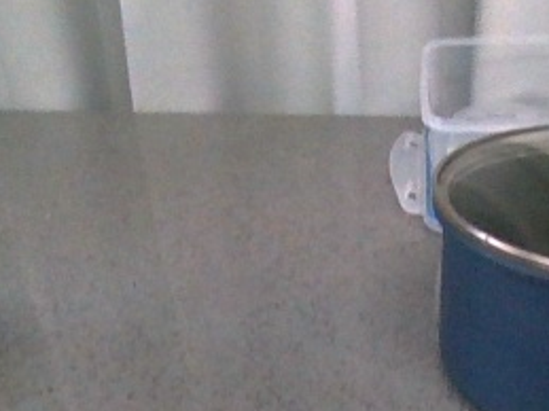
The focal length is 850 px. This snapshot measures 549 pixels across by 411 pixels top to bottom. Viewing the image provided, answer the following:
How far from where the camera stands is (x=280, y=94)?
0.789 m

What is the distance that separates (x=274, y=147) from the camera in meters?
0.690

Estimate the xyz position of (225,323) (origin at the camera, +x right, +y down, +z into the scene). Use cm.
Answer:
(-2.5, 6.2, 44.6)

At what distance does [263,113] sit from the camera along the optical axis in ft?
2.527

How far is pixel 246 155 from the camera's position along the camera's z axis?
2.225ft

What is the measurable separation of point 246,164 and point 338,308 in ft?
0.768

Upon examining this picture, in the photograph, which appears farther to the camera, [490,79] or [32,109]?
[32,109]

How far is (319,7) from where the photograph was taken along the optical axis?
0.745m

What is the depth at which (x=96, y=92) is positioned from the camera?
83.2 cm

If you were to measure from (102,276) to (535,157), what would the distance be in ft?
0.846

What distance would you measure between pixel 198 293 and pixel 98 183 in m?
0.195

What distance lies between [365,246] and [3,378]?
0.221 m

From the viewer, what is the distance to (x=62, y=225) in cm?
57.8

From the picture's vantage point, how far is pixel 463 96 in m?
0.723

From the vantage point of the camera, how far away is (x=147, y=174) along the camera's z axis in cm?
65.1

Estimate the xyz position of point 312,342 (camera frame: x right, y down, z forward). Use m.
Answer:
(0.019, 0.069, 0.422)

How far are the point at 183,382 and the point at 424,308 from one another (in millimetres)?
135

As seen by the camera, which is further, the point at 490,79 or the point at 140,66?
the point at 140,66

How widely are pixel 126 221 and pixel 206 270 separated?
0.315ft

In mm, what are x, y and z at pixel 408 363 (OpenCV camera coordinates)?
(64, 76, 396)
